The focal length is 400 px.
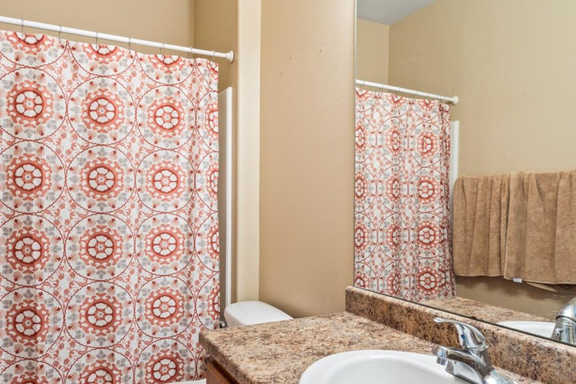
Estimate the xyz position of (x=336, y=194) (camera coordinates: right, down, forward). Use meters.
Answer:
(0.17, 0.01, 1.46)

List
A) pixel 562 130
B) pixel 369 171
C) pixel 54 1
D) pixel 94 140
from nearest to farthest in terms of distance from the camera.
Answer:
pixel 562 130 < pixel 369 171 < pixel 94 140 < pixel 54 1

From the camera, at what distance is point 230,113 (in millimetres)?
2032

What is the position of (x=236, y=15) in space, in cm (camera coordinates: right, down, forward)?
(-25, -85, 200)

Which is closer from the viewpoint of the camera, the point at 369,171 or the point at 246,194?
the point at 369,171

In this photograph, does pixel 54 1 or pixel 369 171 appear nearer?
pixel 369 171

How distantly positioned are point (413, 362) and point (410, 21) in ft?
2.96

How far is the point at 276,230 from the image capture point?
6.10 ft

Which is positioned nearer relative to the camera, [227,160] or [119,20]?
[227,160]

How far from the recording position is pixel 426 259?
3.60ft

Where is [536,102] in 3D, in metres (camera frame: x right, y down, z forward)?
(0.52, -0.18, 0.86)

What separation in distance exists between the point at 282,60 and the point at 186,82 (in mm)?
466

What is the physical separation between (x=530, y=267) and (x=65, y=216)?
1.69 m

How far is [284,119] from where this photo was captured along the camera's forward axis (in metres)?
1.80

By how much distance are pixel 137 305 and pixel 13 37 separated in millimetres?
1219

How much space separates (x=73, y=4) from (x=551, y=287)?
8.88 feet

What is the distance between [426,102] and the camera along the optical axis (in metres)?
1.10

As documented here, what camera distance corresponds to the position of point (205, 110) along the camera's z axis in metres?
1.95

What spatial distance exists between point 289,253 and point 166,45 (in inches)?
42.4

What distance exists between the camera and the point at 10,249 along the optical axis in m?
1.62

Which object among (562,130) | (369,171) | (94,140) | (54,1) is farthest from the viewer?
(54,1)

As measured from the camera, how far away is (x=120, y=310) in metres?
1.77

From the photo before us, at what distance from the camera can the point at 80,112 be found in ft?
5.73
